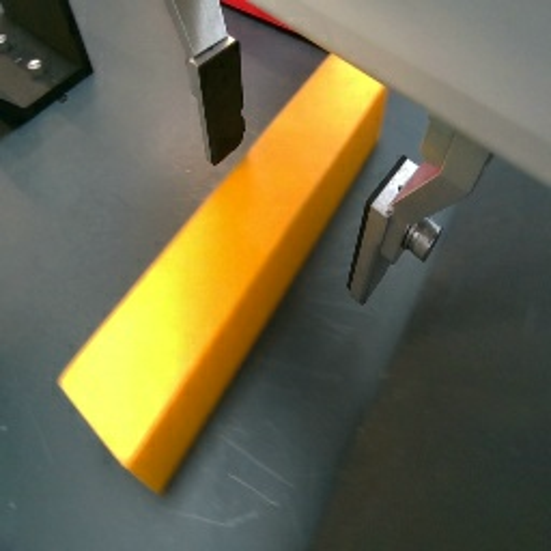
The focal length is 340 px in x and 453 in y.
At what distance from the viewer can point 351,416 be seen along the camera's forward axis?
0.14 metres

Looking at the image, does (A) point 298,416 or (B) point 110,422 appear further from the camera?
(A) point 298,416

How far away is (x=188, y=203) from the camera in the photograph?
0.663ft

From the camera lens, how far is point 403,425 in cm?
12.3

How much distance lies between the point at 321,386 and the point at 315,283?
0.04 meters

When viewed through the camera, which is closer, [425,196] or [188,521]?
[425,196]

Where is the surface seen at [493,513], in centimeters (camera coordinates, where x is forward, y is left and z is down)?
(8.8, -5.9, 4.7)

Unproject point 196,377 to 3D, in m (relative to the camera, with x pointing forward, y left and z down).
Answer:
(0.122, 0.026, 0.028)

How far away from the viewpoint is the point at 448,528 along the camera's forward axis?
93 millimetres

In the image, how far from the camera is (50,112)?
24.5 centimetres

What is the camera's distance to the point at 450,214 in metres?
0.19

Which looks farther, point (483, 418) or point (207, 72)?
point (207, 72)

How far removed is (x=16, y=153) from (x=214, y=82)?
0.563 ft

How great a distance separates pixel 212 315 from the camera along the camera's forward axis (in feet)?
0.41

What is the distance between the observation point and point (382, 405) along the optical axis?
0.13m

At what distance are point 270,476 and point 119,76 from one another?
25.0 cm

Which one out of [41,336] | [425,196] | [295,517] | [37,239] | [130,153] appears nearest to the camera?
[425,196]

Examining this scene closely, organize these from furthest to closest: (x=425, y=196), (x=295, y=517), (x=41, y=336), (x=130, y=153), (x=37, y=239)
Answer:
(x=130, y=153)
(x=37, y=239)
(x=41, y=336)
(x=295, y=517)
(x=425, y=196)

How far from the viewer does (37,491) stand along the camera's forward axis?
135mm

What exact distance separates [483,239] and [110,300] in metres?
0.18

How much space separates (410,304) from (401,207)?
8.0cm

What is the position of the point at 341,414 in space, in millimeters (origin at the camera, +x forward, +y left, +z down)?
(146, -31, 45)

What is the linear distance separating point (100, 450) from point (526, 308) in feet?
0.56
